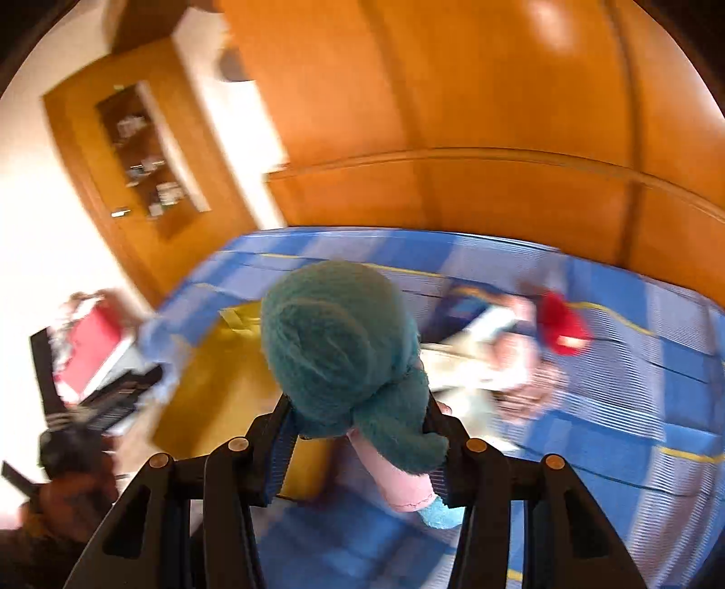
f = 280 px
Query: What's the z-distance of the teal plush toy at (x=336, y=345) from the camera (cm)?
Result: Approximately 8 cm.
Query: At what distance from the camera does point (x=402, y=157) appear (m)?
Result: The camera is 0.46 m from point (x=402, y=157).
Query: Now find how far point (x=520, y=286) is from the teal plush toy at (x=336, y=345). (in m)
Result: 0.35 m
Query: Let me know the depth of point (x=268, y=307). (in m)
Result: It's about 0.09 m away.
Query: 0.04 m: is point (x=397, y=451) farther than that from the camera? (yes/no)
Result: Yes.
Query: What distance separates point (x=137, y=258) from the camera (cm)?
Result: Somewhere near 131 cm.
